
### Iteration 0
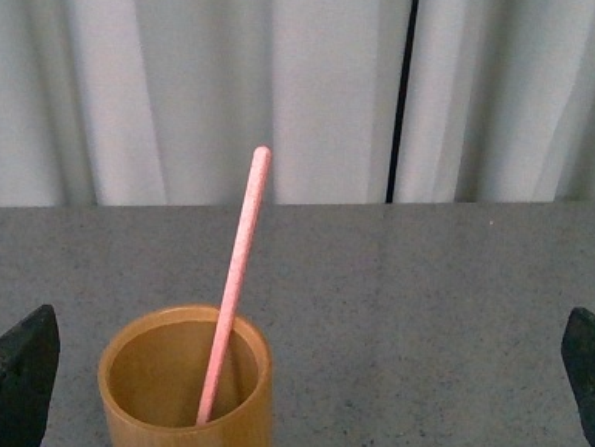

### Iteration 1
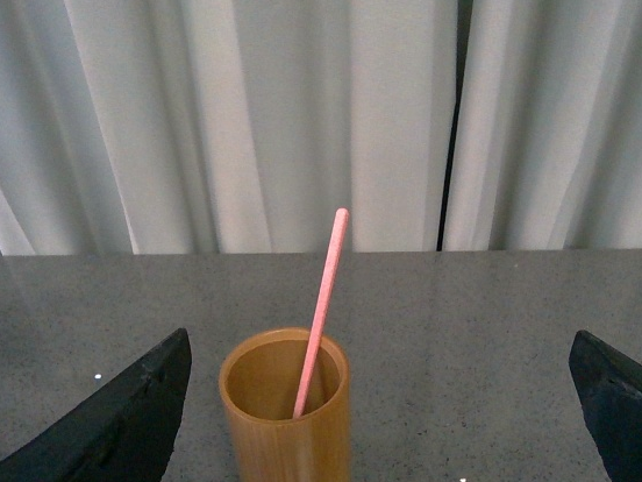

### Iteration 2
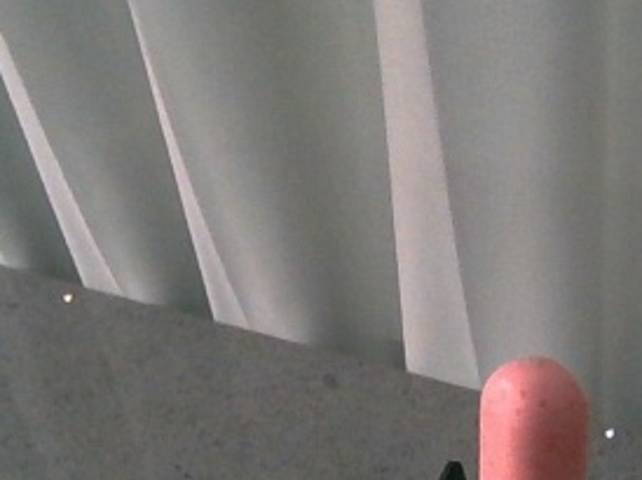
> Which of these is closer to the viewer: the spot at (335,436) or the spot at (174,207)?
spot at (335,436)
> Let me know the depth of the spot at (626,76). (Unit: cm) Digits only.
47
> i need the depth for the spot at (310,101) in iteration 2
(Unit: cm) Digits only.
55
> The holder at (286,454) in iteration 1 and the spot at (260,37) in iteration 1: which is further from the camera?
spot at (260,37) in iteration 1
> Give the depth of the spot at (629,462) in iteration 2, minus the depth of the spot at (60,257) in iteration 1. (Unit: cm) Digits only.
-19
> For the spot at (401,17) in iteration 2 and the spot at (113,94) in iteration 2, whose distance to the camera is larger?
spot at (113,94) in iteration 2
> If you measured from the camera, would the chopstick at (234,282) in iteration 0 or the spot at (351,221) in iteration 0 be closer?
chopstick at (234,282) in iteration 0
